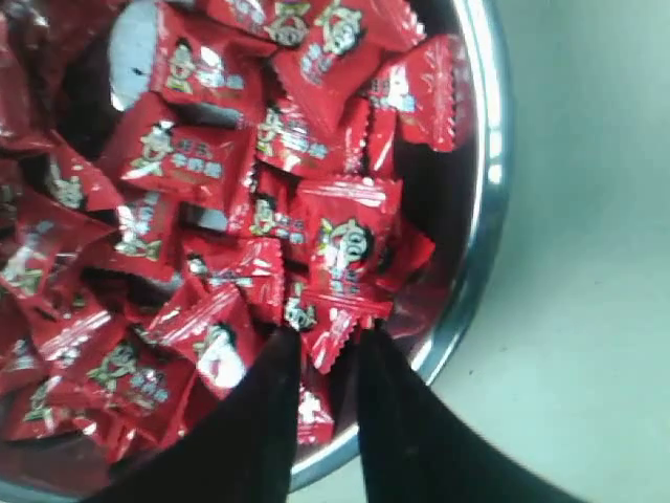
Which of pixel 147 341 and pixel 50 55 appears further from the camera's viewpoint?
pixel 147 341

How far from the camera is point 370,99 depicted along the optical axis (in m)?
0.143

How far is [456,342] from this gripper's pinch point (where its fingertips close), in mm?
42

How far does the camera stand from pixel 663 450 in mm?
195

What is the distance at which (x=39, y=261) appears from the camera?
0.156 m

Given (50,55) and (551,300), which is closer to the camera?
(50,55)

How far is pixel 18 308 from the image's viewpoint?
177 mm

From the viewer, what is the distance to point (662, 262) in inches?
6.70

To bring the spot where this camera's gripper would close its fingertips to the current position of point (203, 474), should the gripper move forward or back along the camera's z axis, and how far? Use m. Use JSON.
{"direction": "back", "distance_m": 0.056}

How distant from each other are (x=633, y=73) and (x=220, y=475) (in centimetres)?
15.5

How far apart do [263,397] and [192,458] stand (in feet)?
0.061

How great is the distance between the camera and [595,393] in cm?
18.9

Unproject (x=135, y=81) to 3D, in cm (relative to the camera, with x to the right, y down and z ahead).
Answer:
(-6.2, -4.7, 16.3)

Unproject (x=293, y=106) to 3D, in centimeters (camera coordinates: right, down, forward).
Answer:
(-1.1, -3.6, 14.9)

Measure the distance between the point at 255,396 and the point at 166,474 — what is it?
0.023 meters

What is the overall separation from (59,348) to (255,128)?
0.102 meters

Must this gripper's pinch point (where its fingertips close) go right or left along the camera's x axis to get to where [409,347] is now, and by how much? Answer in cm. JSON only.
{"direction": "right", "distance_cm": 2.3}

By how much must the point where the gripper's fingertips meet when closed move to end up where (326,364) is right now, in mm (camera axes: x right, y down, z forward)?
(-2, 11, 44)

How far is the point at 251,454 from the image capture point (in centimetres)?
7.0

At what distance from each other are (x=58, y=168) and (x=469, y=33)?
0.120 meters

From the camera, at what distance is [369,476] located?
4.04 inches

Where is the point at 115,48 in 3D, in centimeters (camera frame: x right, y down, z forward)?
(-6.7, -5.6, 16.1)

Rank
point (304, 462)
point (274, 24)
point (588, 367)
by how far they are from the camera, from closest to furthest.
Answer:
point (274, 24) → point (304, 462) → point (588, 367)

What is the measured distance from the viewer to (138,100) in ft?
0.521

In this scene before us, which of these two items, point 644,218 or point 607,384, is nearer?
point 644,218

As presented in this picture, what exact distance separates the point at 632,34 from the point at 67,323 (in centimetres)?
19.6

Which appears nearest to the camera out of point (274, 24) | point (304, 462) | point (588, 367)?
point (274, 24)
